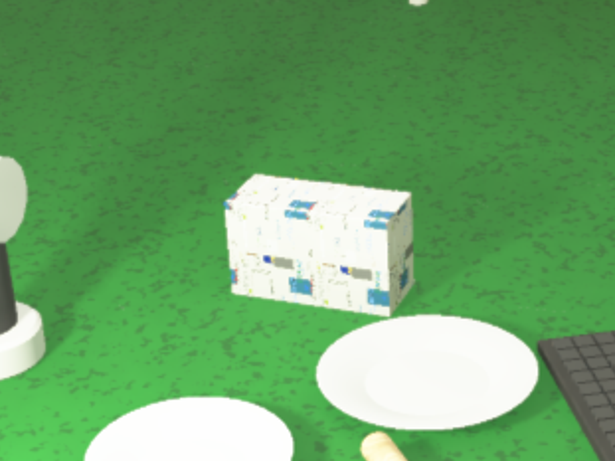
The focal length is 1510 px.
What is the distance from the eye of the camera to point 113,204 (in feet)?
5.462

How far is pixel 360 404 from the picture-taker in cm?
124.5

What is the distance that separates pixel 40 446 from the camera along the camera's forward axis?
48.71 inches

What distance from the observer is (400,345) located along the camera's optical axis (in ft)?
4.385

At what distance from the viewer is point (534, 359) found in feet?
4.214

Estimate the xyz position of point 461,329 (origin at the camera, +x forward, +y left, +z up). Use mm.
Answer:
(1344, -138, -88)

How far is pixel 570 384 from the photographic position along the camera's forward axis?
1.249 metres

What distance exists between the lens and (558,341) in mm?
1308

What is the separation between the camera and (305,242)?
140.1cm

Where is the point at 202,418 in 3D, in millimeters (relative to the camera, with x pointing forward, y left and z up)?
(1238, 86, -154)

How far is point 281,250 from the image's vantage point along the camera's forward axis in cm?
141.5
